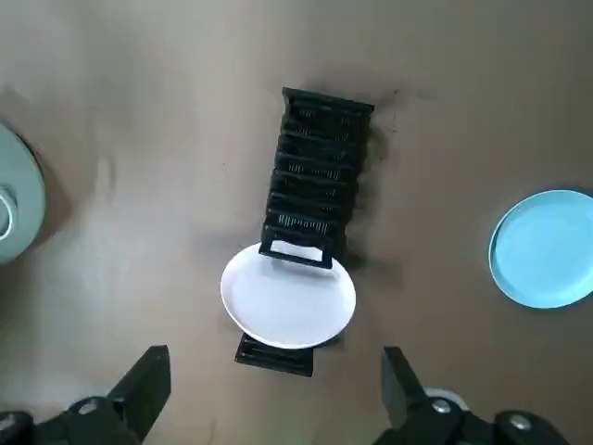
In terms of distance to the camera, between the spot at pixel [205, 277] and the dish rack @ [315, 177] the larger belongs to the spot at pixel [205, 277].
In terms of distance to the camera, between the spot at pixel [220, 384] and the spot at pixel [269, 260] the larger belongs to the spot at pixel [220, 384].
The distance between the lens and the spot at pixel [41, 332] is 64 cm.
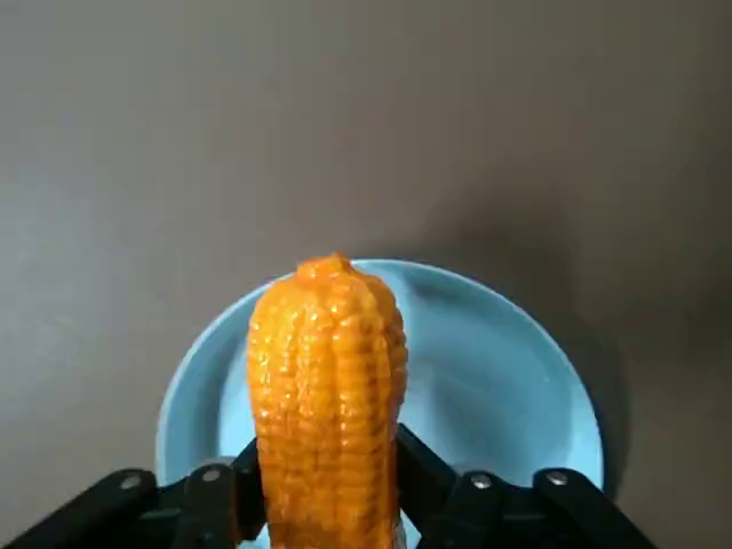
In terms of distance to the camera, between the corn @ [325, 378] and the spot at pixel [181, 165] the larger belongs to the spot at pixel [181, 165].
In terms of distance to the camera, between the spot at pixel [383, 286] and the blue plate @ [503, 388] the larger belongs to the blue plate @ [503, 388].
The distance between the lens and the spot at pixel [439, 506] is 10 cm.
